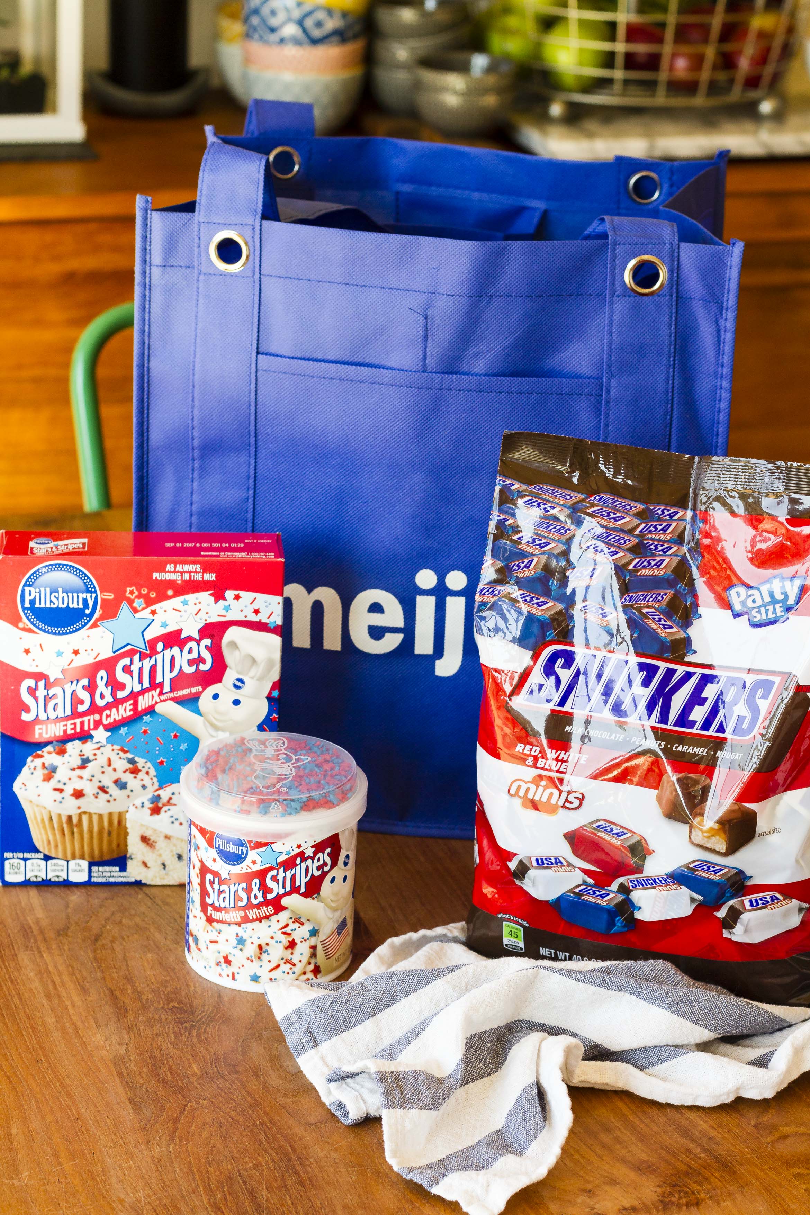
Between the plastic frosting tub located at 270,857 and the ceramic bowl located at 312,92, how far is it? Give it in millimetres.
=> 1109 millimetres
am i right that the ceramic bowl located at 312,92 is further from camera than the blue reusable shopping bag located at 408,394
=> yes
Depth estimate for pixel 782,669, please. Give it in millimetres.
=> 931 millimetres
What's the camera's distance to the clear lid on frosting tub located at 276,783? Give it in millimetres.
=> 940 millimetres
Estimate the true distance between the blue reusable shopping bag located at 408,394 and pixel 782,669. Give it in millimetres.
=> 267 millimetres
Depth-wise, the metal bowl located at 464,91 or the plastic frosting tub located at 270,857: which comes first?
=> the plastic frosting tub
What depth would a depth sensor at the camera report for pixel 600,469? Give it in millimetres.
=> 1002 millimetres
